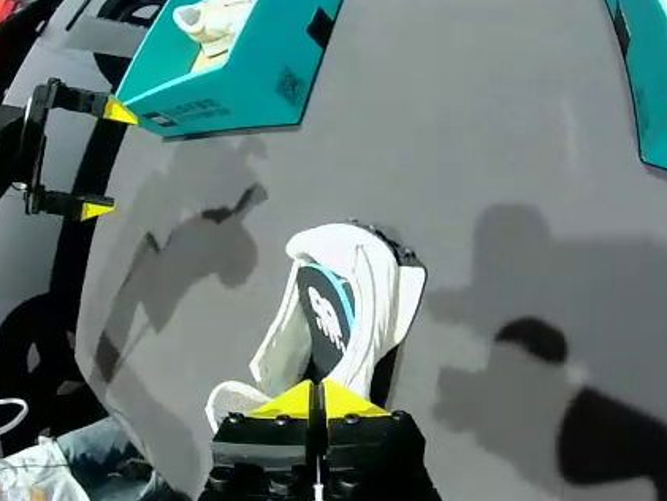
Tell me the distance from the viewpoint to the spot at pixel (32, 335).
It's 63.1 inches away.
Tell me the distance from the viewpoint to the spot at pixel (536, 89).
It's 10.5 inches away.
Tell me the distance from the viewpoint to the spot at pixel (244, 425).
It's 3.1 inches away.
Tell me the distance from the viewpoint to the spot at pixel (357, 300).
It's 9.0 inches away.
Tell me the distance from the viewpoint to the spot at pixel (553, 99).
It's 10.1 inches away.
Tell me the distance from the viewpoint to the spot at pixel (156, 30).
It's 20.0 inches away.
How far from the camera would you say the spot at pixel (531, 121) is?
Roughly 10.5 inches from the viewpoint.
